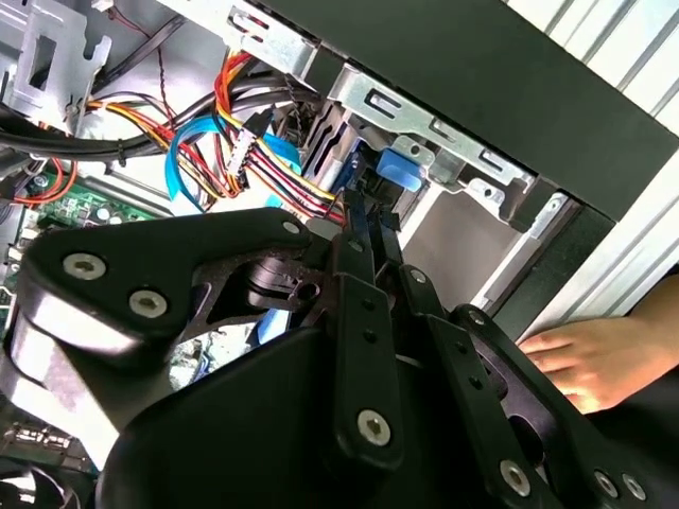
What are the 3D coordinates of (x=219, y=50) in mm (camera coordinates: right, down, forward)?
(-76, -129, 265)

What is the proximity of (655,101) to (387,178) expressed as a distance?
29.9 cm

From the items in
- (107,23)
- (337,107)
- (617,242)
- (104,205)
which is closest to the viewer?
(337,107)

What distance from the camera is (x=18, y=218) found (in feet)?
0.951

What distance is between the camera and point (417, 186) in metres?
0.158

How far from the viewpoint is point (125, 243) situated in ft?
0.253

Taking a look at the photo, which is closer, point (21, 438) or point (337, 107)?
point (337, 107)

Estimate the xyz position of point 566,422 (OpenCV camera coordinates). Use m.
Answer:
(0.049, 0.037, 0.090)

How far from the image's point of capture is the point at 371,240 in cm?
14.8

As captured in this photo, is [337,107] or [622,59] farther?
[622,59]

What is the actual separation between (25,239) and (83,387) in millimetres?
268

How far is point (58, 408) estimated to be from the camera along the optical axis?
7.5 centimetres

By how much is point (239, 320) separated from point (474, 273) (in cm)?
12.1

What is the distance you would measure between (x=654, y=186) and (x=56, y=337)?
43.7 centimetres

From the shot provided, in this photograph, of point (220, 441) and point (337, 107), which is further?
point (337, 107)

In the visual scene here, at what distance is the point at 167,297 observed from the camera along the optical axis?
7.1 centimetres

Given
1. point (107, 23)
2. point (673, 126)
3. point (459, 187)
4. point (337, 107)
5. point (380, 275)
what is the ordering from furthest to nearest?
point (673, 126) → point (107, 23) → point (337, 107) → point (459, 187) → point (380, 275)

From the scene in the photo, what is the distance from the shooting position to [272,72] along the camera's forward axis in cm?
21.9

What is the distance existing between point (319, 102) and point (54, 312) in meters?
0.205

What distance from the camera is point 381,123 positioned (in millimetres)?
140

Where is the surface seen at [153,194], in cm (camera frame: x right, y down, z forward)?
(-13.3, -4.2, 30.2)

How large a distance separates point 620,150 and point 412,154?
7.4 cm

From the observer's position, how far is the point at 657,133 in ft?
0.484
